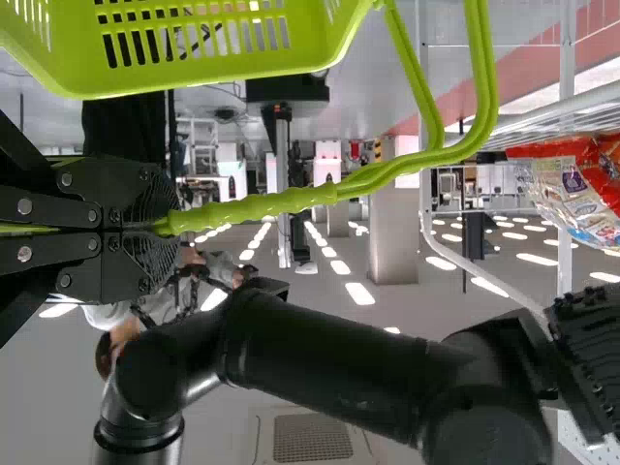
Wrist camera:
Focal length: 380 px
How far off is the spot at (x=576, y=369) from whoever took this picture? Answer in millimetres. Along the camera's viewing axis, the spot at (x=576, y=369) is 225 mm out.
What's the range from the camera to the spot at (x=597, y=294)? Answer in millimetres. The spot at (x=597, y=294) is at a depth of 232 mm.
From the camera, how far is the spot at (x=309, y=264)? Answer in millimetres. The camera sees the spot at (x=309, y=264) at a depth of 2779 mm.
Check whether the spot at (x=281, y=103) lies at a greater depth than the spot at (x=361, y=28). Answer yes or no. Yes.
